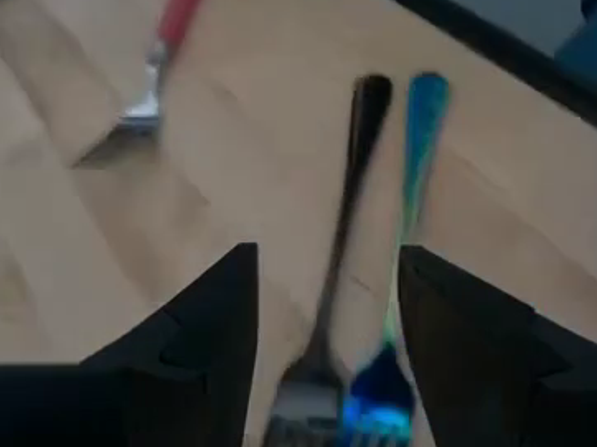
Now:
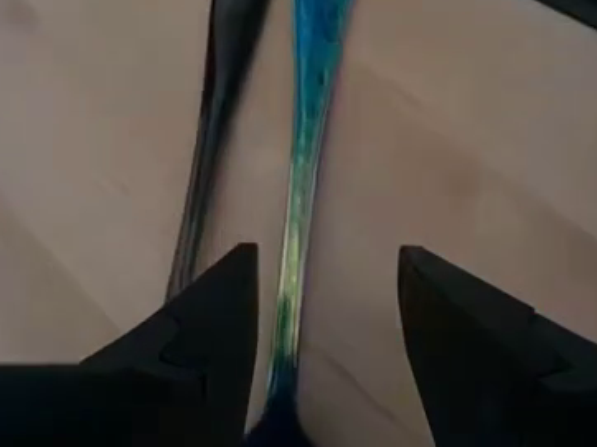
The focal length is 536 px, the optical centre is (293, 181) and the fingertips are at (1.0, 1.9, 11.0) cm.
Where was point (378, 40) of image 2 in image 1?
[464, 132]
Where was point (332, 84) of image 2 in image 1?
[430, 159]
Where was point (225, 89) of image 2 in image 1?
[360, 158]
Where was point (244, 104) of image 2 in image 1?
[372, 168]
